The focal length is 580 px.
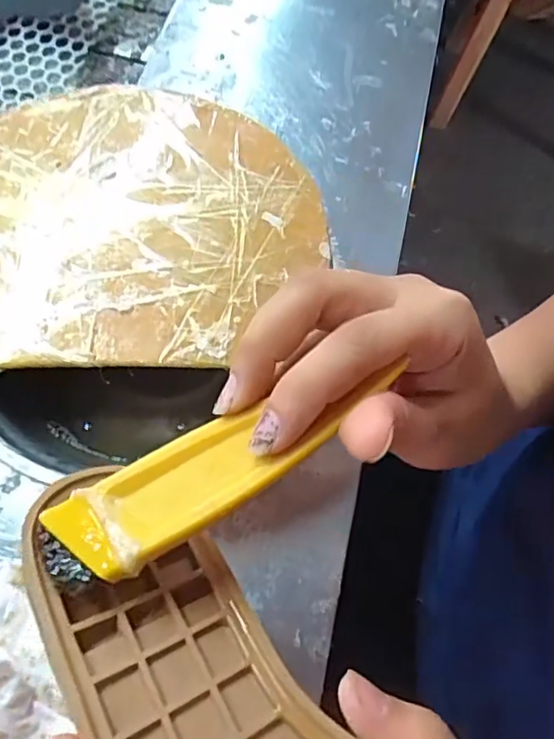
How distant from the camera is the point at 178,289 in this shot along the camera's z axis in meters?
0.325

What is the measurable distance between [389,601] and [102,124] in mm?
381

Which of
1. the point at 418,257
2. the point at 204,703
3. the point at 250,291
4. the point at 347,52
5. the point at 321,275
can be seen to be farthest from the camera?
the point at 418,257

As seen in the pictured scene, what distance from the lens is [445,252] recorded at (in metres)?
1.327

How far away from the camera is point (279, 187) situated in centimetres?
35.1

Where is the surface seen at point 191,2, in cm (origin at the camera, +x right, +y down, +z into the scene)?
(-7.3, -32.0, 50.2)

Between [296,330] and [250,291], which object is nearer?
[296,330]

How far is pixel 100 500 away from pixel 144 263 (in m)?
0.173

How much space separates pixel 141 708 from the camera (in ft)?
0.542

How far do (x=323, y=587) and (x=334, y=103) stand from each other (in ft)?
1.216

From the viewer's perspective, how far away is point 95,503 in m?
0.189

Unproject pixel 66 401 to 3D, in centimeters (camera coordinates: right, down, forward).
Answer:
(-12.6, 1.9, 36.1)

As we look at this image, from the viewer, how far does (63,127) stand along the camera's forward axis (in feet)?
1.192

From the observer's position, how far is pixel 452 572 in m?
0.376

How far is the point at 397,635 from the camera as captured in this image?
417mm

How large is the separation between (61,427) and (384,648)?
0.269 meters

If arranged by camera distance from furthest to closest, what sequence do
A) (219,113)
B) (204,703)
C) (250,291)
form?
(219,113) → (250,291) → (204,703)

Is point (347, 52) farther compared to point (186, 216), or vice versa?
point (347, 52)

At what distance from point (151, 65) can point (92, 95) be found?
13.4 centimetres

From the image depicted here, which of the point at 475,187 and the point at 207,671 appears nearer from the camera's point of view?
the point at 207,671

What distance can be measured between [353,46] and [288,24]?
61 millimetres

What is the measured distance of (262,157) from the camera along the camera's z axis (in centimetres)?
35.8

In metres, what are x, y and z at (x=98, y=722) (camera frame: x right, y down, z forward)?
(-0.047, 0.093, 0.161)
